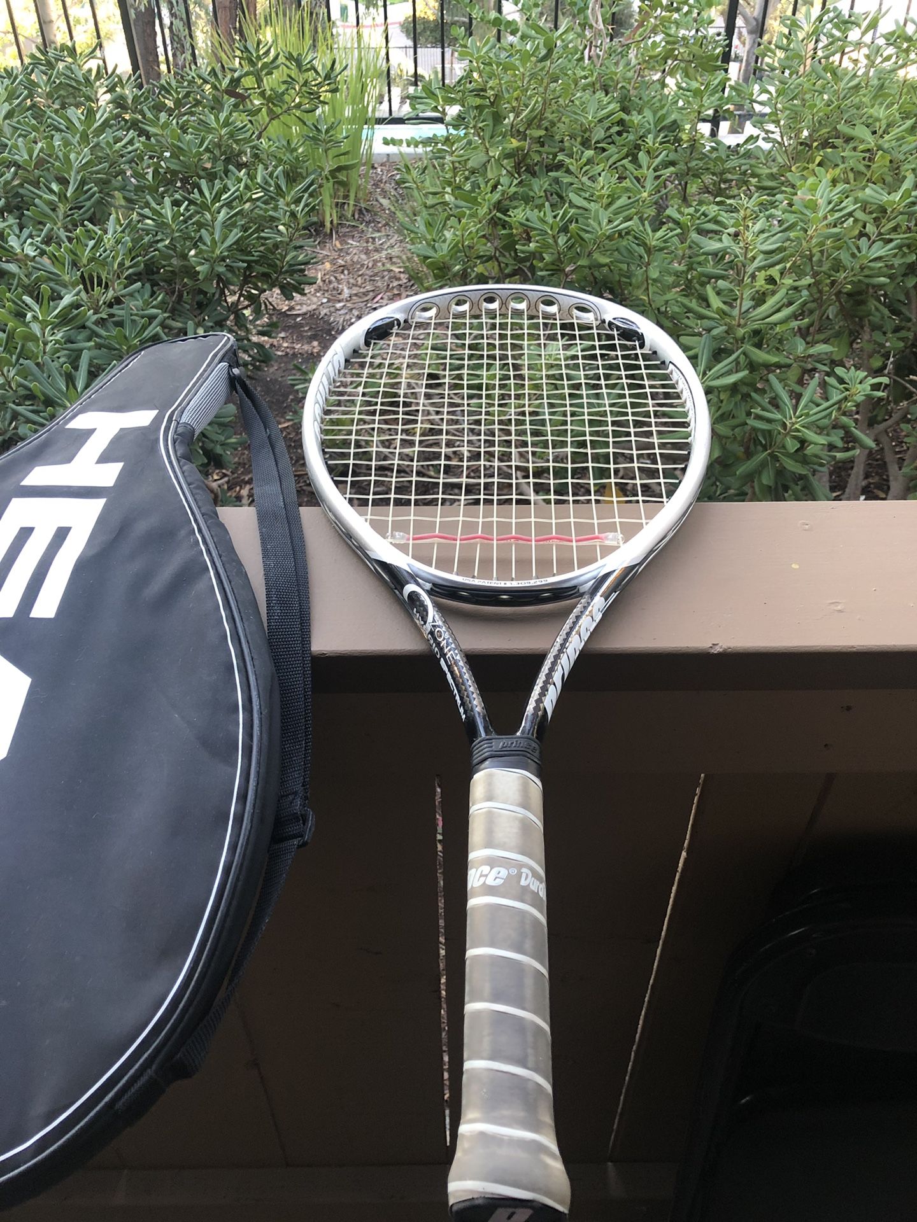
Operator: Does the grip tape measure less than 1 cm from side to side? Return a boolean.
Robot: false
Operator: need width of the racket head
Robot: approximately 28.8 cm
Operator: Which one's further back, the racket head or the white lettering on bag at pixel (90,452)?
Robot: the racket head
